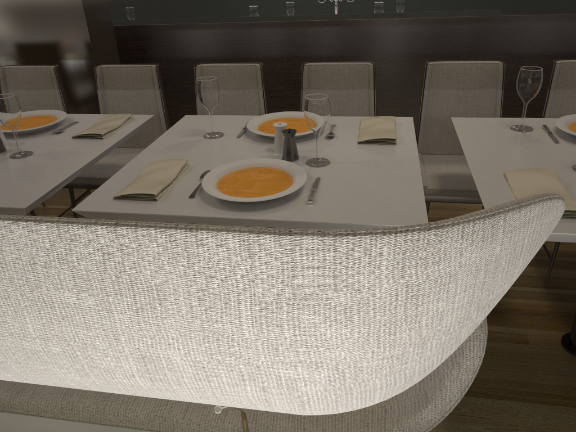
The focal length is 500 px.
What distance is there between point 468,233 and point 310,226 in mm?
738

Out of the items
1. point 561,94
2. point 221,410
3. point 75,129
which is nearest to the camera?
point 221,410

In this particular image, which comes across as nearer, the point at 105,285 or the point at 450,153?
the point at 105,285

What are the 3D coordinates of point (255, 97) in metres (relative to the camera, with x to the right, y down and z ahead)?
(-0.17, -0.50, 2.58)

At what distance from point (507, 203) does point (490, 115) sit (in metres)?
1.90

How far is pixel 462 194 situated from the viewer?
6.88 feet

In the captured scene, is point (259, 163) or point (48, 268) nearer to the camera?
point (48, 268)

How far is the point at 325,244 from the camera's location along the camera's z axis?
0.61 m

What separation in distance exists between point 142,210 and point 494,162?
112 centimetres

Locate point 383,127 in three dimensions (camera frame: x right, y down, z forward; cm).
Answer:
(37, -26, 194)

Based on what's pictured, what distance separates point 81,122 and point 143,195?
0.96 metres

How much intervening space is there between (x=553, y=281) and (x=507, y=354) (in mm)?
581

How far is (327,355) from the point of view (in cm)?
69

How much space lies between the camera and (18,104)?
1.82 meters

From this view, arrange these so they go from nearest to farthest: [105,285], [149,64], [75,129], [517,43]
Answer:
[105,285] → [75,129] → [149,64] → [517,43]

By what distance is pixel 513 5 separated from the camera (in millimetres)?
5054

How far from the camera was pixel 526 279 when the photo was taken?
2.30 m

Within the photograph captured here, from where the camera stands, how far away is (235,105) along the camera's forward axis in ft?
8.52

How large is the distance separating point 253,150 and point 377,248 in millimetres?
1257

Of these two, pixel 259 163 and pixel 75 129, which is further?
pixel 75 129

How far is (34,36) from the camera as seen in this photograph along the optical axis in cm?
315

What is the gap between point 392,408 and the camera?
44.3 inches

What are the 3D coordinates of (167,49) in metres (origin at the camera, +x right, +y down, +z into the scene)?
(-0.88, -1.06, 3.65)
